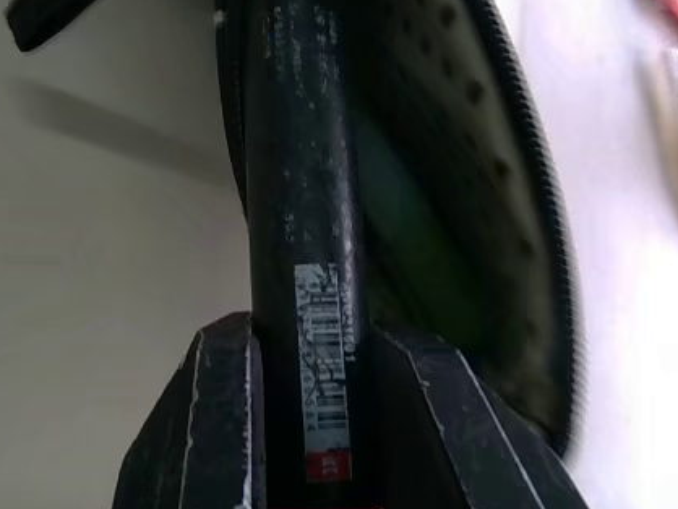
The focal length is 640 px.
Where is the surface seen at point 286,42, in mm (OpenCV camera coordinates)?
(-9, -35, 107)

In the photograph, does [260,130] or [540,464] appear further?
[260,130]

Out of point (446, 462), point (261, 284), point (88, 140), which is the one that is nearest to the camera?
point (446, 462)

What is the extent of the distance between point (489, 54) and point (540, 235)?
3.4 cm

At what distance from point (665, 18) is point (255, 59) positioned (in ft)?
1.326

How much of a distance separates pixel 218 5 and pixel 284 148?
3.8cm

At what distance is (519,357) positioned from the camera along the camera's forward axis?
11.2 cm

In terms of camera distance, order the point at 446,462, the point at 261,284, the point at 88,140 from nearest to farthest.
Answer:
1. the point at 446,462
2. the point at 261,284
3. the point at 88,140

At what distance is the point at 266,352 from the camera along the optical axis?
8.9cm

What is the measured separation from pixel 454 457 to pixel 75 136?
0.126 m

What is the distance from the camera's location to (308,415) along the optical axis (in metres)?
0.085

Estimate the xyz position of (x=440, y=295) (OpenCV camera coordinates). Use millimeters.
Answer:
(18, 7, 116)

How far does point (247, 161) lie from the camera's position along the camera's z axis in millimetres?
106

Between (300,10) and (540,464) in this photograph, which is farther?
(300,10)

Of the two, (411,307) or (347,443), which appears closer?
(347,443)

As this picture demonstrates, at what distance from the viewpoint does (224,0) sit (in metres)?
0.117

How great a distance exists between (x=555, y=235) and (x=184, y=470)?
83 millimetres

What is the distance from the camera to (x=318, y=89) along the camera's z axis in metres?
0.105

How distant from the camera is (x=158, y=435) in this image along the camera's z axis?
0.213 feet

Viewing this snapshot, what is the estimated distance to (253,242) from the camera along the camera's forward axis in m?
0.099

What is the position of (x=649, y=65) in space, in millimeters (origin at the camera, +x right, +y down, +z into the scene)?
(185, -113, 408)

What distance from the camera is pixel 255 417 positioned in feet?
0.227
